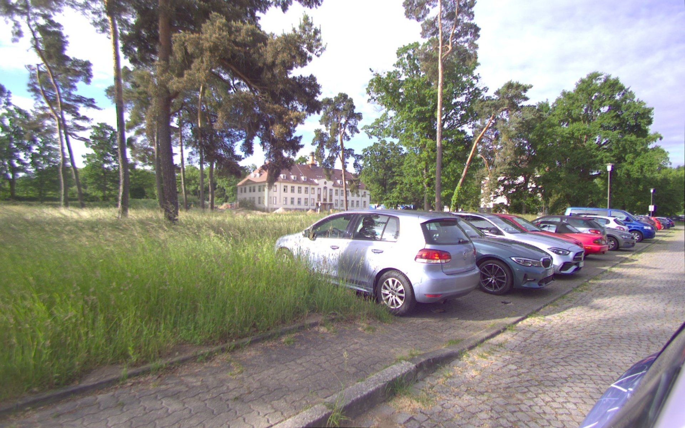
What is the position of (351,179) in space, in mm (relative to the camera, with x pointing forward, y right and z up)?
(63976, 2528, 5313)

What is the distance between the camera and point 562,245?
837cm

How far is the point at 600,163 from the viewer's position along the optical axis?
59380 mm

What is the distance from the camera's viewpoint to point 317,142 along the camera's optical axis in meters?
62.1

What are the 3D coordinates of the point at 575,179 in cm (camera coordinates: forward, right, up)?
(5643, 3780, 468)

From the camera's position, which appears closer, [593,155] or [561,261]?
[561,261]

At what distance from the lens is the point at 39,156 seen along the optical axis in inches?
3077

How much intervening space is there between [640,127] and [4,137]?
12848 cm

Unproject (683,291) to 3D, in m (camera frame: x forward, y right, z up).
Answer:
(6.84, 6.68, -1.52)

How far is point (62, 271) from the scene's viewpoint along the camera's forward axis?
3212 mm

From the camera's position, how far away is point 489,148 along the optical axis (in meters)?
52.5

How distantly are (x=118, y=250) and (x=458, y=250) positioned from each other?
4.26m

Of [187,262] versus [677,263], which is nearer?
[187,262]

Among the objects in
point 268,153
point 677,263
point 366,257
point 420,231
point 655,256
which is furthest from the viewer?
point 655,256

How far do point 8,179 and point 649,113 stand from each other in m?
123

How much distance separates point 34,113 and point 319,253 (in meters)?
50.4

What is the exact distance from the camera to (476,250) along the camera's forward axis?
5.60m

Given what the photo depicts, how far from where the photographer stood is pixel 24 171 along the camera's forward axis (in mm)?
77520

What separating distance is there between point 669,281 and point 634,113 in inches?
2706

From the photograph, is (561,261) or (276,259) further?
(561,261)

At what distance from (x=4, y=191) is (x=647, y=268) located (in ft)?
340

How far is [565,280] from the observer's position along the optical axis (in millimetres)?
8063

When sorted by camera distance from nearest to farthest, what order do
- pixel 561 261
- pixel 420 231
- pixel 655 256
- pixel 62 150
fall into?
pixel 420 231
pixel 561 261
pixel 655 256
pixel 62 150
